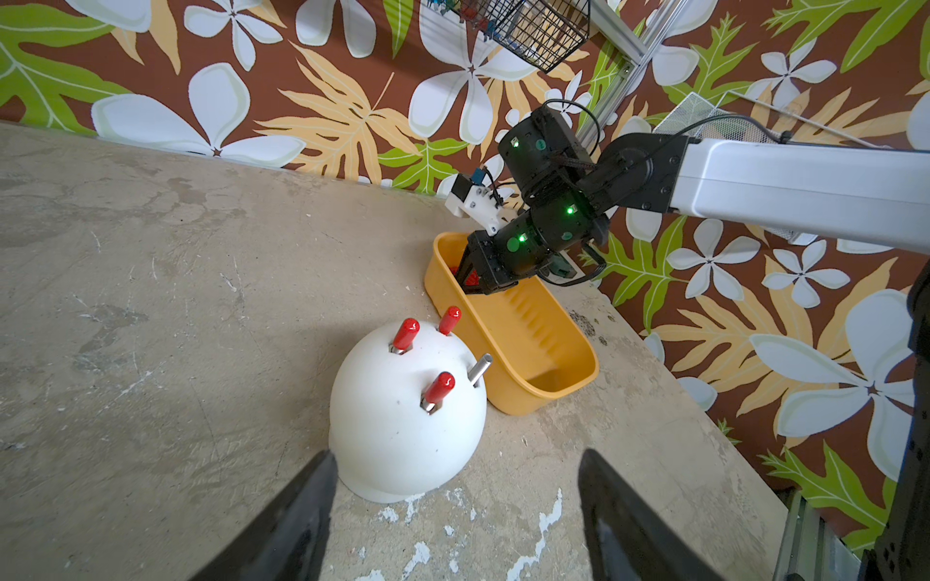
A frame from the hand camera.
### Must the jaws be moved left so they line up with the yellow tub located at 518,325?
no

### how far ahead of the gripper tips is the yellow tub located at 518,325 along its axis
35.0 cm

